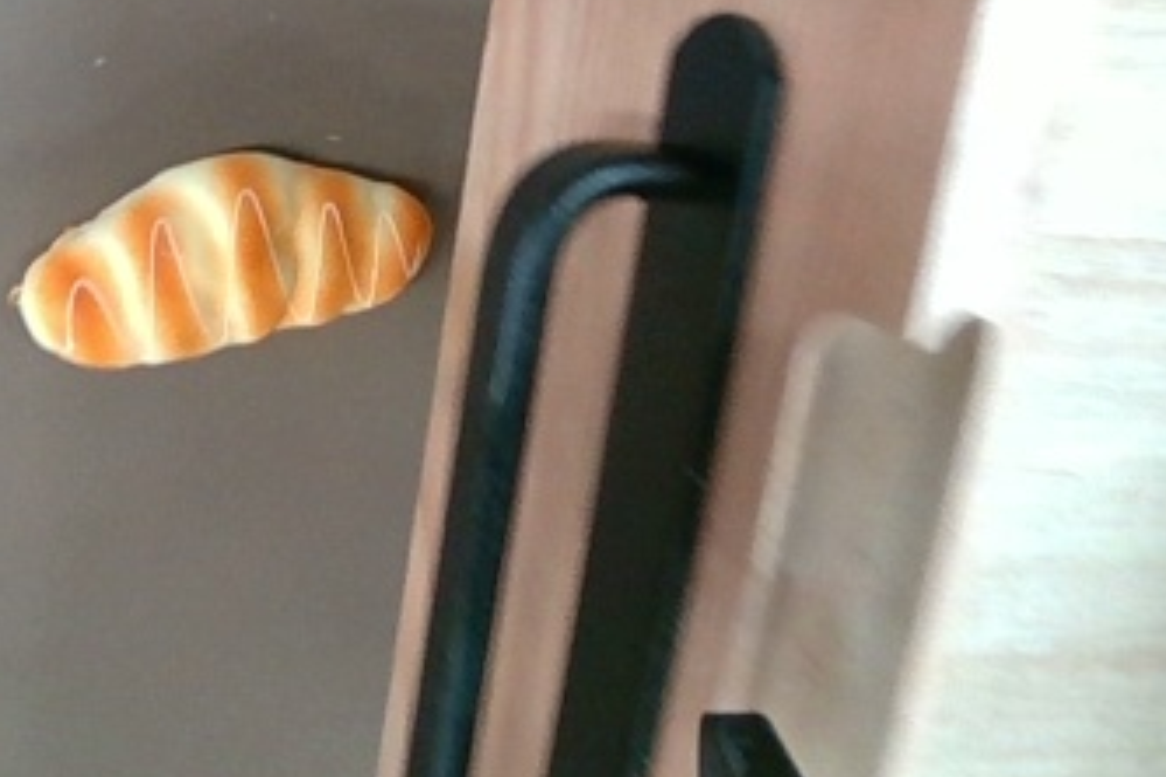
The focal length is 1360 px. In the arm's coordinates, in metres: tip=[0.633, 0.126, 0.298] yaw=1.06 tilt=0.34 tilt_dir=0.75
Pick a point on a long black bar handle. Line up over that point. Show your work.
Long black bar handle: at (488, 544)
Where the gripper would land: (54, 179)
Gap right in the image ≈ 0.041 m
Gap up in the image ≈ -0.007 m
Image right, in the arm's axes = (cos(yaw), sin(yaw)) = (cos(1.06), sin(1.06)) = (0.489, 0.872)
Image up, in the arm's axes = (-sin(yaw), cos(yaw)) = (-0.872, 0.489)
Move = gap right * image right + gap up * image up = 0.041 * (0.489, 0.872) + (-0.007) * (-0.872, 0.489) = (0.026, 0.032) m
New position = tip + move = (0.633, 0.126) + (0.026, 0.032) = (0.659, 0.158) m
Length of the move = sqrt(0.026^2 + 0.032^2) = 0.041 m
Lined up before moving (within 0.02 m)? 0.041 >= 0.02, so no
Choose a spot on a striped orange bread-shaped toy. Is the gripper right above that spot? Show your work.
Striped orange bread-shaped toy: at (225, 264)
Where the gripper would land: (54, 179)
Gap right in the image ≈ 0.047 m
Gap up in the image ≈ -0.022 m
Image right, in the arm's axes = (cos(yaw), sin(yaw)) = (cos(1.06), sin(1.06)) = (0.489, 0.872)
Image up, in the arm's axes = (-sin(yaw), cos(yaw)) = (-0.872, 0.489)
Move = gap right * image right + gap up * image up = 0.047 * (0.489, 0.872) + (-0.022) * (-0.872, 0.489) = (0.042, 0.030) m
New position = tip + move = (0.633, 0.126) + (0.042, 0.030) = (0.675, 0.156) m
Length of the move = sqrt(0.042^2 + 0.030^2) = 0.052 m
Lined up (within 0.02 m)? 0.052 >= 0.02, so no
